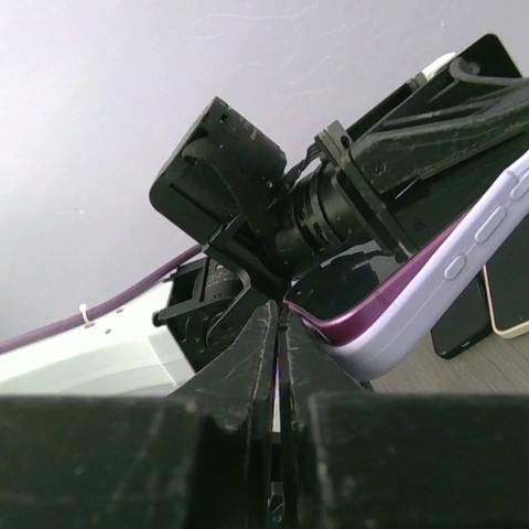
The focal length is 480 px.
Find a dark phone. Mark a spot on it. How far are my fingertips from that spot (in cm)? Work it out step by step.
Where the fingertips would meet: pixel (276, 320), depth ≈ 14.9 cm
Dark phone: pixel (463, 325), depth ≈ 50.2 cm
Forward = object depth − fingertip depth = 50.2 − 14.9 = 35.3 cm
Right of the fingertips ≈ 19.0 cm
Down from the fingertips ≈ 4.6 cm
Distance = √(forward² + right² + down²) = √(35.3² + 19.0² + 4.6²) = 40.4 cm
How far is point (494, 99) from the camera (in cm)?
16.8
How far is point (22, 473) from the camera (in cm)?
3.1
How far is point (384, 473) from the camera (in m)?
0.031
